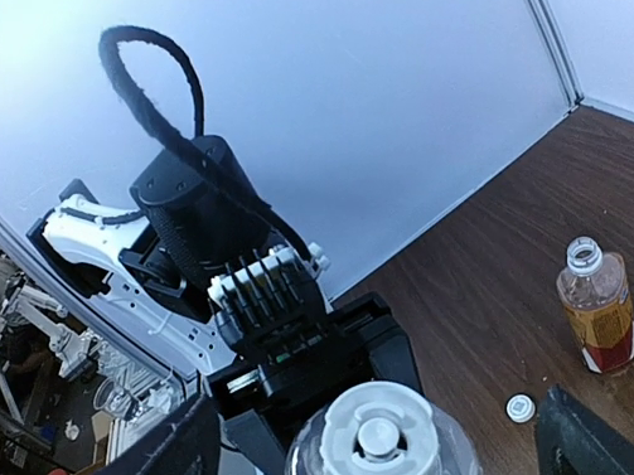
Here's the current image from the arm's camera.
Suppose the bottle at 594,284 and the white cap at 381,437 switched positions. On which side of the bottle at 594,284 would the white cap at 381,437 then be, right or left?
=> right
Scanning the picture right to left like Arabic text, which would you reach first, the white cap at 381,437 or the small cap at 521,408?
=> the small cap
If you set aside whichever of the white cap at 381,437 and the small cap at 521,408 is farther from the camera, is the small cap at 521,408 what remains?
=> no
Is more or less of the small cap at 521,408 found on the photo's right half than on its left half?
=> more
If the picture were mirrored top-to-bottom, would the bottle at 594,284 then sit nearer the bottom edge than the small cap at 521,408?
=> yes
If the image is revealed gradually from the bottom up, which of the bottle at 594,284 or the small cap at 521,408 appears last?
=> the bottle
